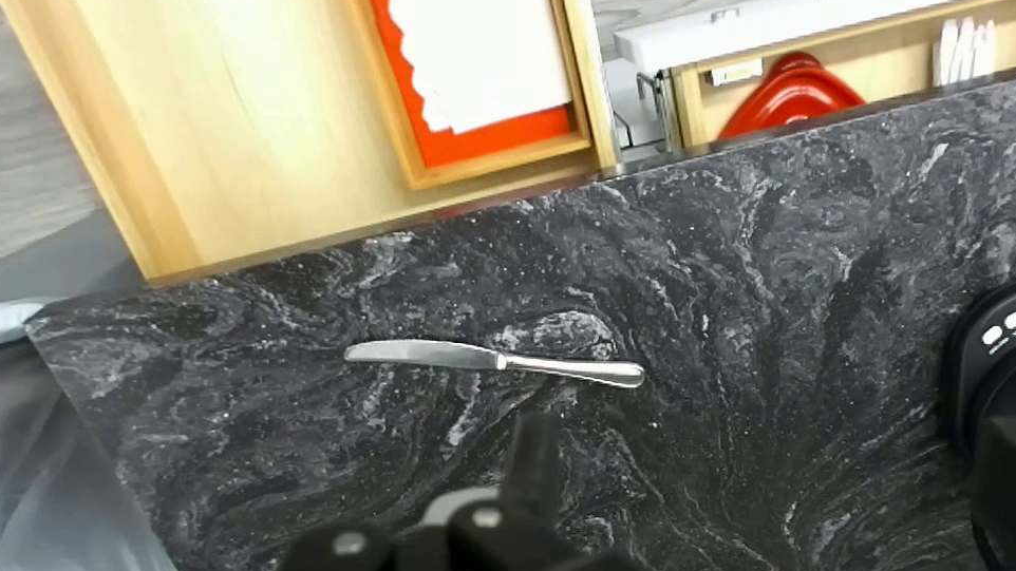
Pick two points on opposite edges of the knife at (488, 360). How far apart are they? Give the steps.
Actual span: about 22.7 cm
Opposite edges: (350, 347), (645, 375)
Apparent span = sqrt((645 - 350)^2 + (375 - 347)^2) = 296 px
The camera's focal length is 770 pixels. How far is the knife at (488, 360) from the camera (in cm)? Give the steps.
Depth = focal length * actual span / apparent span = 770 * 22.7 / 296 = 59.1 cm
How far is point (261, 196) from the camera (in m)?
0.669
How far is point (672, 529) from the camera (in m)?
0.703
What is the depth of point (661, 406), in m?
0.644
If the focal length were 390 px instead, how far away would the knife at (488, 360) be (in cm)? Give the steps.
Depth = focal length * actual span / apparent span = 390 * 22.7 / 296 = 29.9 cm
